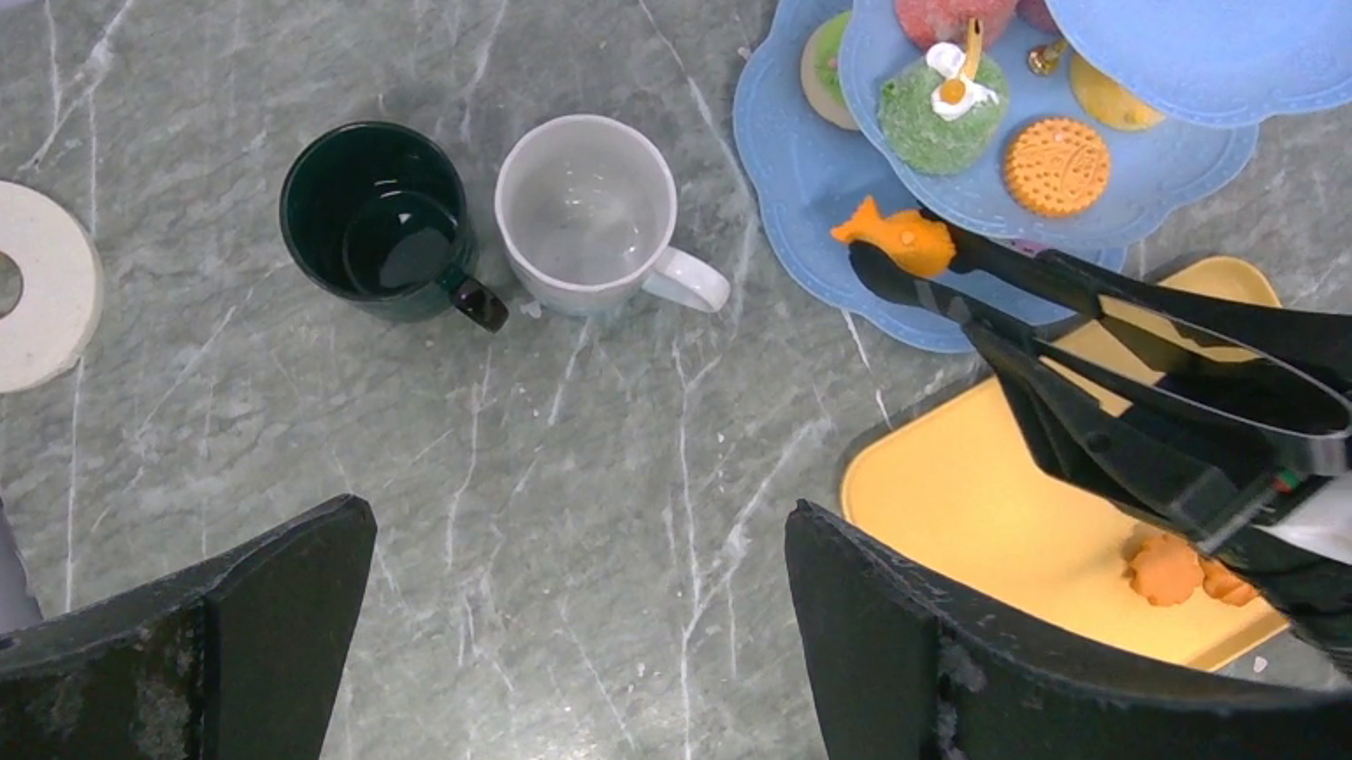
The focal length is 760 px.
Question: Considering only width, is the orange biscuit at pixel x=1059, y=153 too wide to pass between fingers opened to 7 cm? (yes/no)
Answer: No

Question: which way does the green cupcake at pixel x=934, y=144 need to move to get to the dark green mug at pixel x=376, y=232? left or right?
Answer: Left

Question: Which way along the image's horizontal axis does the dark green mug at pixel x=376, y=232 need to go to meet the orange biscuit at pixel x=1059, y=153? Reply with left or right.
Answer: Right

